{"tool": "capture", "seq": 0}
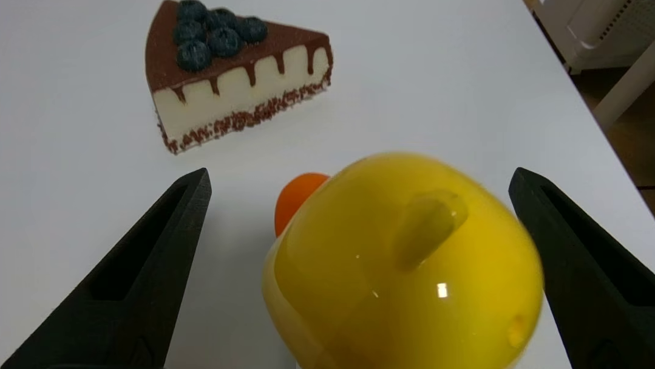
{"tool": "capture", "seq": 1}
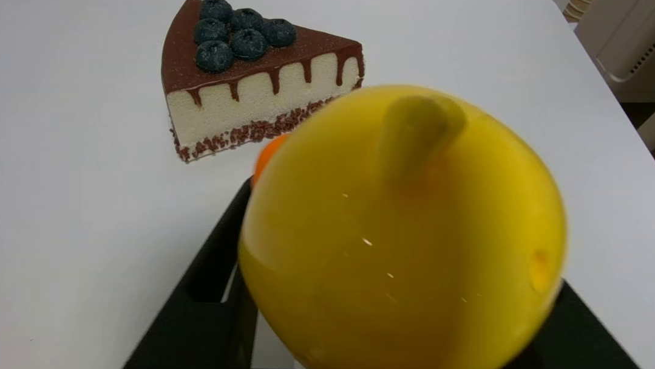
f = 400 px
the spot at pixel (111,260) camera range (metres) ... 0.167
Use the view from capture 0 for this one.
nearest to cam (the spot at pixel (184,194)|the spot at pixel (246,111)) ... spot at pixel (184,194)
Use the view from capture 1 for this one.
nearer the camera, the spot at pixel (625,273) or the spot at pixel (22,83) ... spot at pixel (625,273)
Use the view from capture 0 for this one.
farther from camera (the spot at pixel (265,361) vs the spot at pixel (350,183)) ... spot at pixel (265,361)
